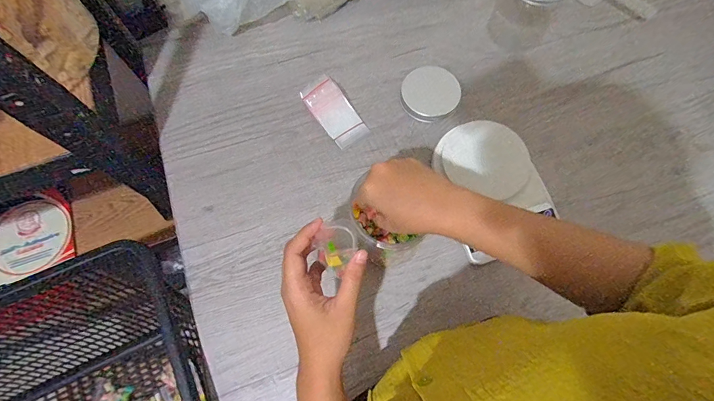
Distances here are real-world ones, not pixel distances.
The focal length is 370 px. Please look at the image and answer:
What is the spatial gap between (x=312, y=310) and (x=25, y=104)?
34.3 centimetres

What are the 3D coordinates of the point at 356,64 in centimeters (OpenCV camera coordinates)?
(-0.2, -21.6, 59.1)

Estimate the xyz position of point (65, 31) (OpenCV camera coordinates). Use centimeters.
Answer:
(-34.5, -19.9, 43.9)

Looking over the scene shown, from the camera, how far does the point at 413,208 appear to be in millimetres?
328

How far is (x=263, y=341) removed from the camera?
1.478ft

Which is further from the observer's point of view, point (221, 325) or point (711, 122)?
point (711, 122)

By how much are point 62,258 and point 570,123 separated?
0.975 m

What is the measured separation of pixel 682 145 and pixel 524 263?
1.360ft

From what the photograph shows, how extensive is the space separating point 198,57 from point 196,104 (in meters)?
0.088

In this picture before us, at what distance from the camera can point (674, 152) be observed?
529mm

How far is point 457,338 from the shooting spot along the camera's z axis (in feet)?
1.018

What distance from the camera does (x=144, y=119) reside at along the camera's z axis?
55.7cm

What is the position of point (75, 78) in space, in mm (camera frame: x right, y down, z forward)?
(-343, -149, 452)

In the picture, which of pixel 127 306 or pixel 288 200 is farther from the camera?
pixel 127 306

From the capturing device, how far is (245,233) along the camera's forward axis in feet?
1.633

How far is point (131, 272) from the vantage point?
2.492ft

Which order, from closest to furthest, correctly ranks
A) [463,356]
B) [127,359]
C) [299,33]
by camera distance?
1. [463,356]
2. [299,33]
3. [127,359]

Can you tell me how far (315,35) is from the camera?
602mm

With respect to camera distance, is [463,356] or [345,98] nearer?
[463,356]

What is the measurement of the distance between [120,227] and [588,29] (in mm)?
950

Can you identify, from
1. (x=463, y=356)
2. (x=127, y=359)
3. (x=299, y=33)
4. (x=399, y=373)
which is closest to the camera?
(x=463, y=356)

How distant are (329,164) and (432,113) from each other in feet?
0.559

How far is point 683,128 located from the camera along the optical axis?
0.540 meters
